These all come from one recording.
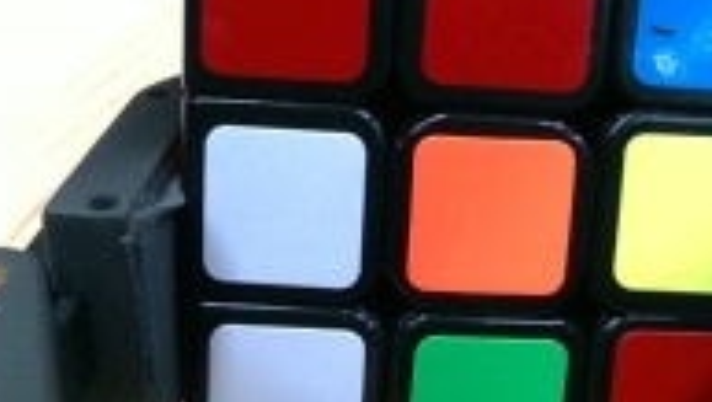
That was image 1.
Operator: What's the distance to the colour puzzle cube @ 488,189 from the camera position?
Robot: 82 mm
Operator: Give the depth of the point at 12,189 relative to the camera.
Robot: 224 mm
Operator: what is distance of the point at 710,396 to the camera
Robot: 86 mm
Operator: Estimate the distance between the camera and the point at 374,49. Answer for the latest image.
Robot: 78 mm
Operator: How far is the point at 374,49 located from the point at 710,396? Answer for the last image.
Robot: 51 mm
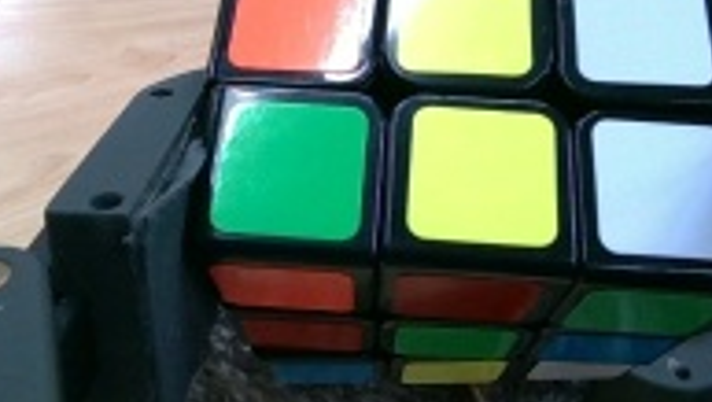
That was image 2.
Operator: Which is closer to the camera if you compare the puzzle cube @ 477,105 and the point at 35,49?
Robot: The puzzle cube @ 477,105
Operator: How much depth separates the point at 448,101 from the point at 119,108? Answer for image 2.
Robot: 317 mm
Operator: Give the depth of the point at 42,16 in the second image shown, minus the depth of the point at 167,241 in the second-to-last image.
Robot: 378 mm
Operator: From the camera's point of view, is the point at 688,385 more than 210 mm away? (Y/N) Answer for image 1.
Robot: N
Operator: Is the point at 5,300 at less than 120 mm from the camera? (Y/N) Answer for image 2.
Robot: Y
